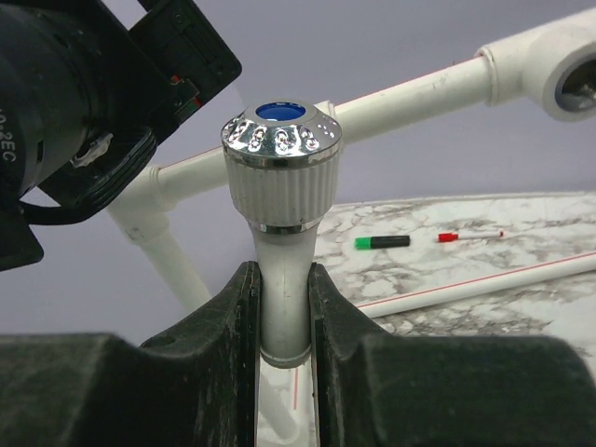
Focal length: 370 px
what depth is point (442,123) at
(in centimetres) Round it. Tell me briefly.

The z-distance from the camera to point (442,123) is 67 cm.

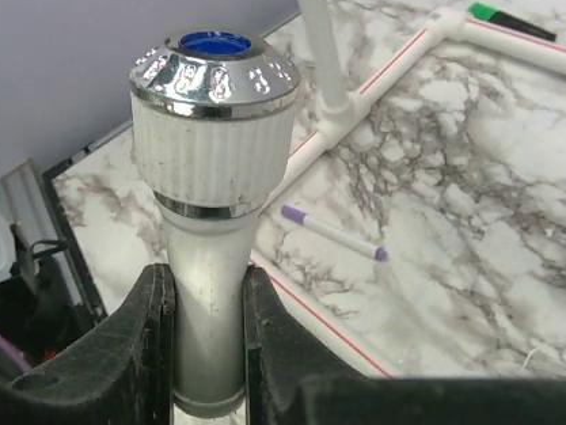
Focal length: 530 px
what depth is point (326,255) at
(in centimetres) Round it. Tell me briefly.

The z-distance from the camera to point (326,255) is 54 cm.

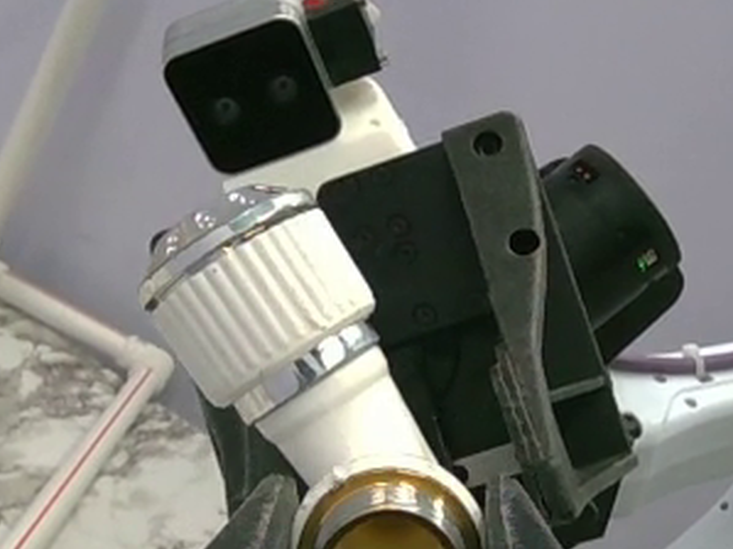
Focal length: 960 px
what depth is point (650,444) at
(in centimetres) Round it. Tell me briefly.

The z-distance from the camera to point (650,444) is 41 cm.

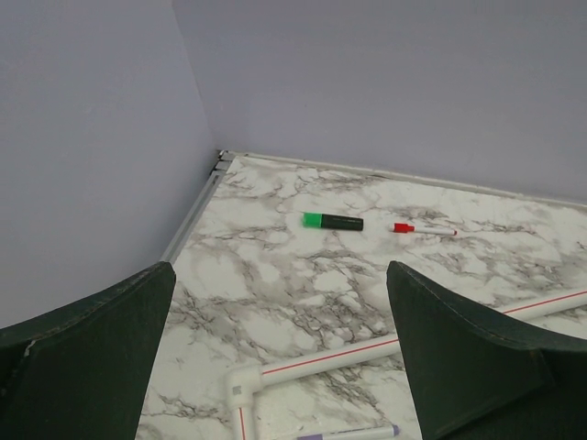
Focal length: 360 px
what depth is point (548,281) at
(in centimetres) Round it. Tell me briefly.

The z-distance from the camera to point (548,281) is 54 cm.

